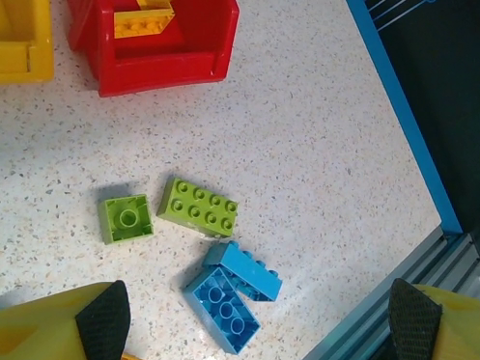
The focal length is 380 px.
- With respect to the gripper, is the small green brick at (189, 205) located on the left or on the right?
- left
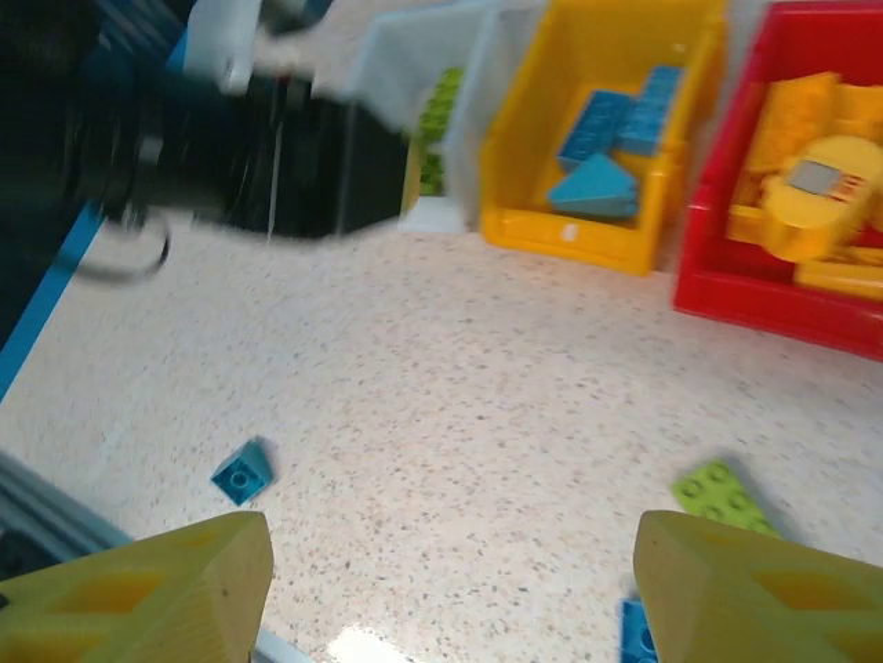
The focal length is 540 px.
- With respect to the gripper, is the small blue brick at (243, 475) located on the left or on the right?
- left
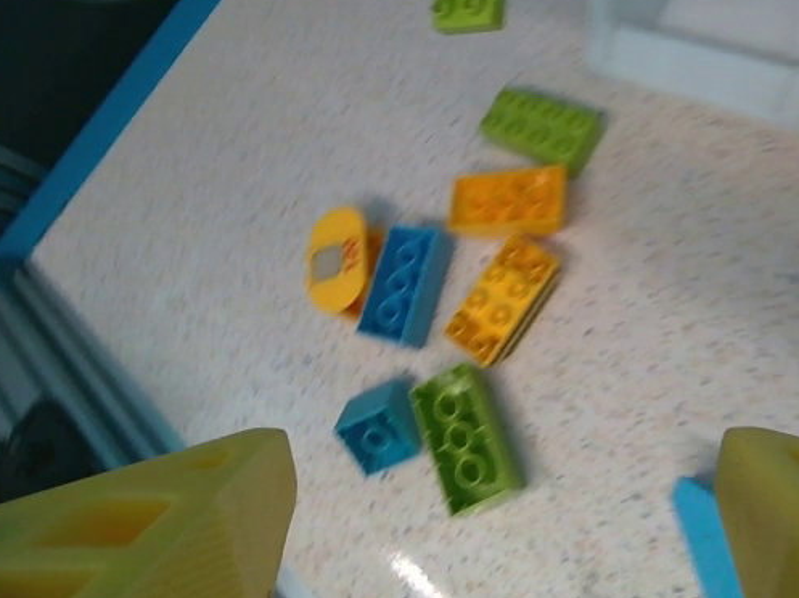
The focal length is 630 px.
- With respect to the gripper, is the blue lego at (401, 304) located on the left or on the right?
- left
